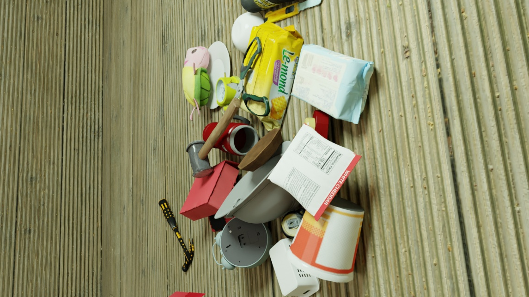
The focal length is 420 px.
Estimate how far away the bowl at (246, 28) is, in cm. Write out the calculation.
Opposite edges: (259, 13), (236, 49)
True size across the view ≈ 11.4 cm
Apparent size = √((259 - 236)² + (49 - 13)²) = 43 px
Distance = focal length · true size / apparent size = 420 · 11.4 / 43 = 111.3 cm
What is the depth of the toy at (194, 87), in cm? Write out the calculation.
Opposite edges: (189, 48), (191, 120)
True size across the view ≈ 22.4 cm
Apparent size = √((191 - 189)² + (120 - 48)²) = 72 px
Distance = focal length · true size / apparent size = 420 · 22.4 / 72 = 130.7 cm
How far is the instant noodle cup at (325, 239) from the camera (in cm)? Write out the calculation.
Opposite edges: (336, 196), (322, 279)
True size across the view ≈ 15.2 cm
Apparent size = √((336 - 322)² + (279 - 196)²) = 84 px
Distance = focal length · true size / apparent size = 420 · 15.2 / 84 = 76.0 cm
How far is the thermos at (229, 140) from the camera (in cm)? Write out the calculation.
Opposite edges: (202, 135), (258, 135)
True size across the view ≈ 15.2 cm
Apparent size = 258 - 202 = 56 px
Distance = focal length · true size / apparent size = 420 · 15.2 / 56 = 114.0 cm
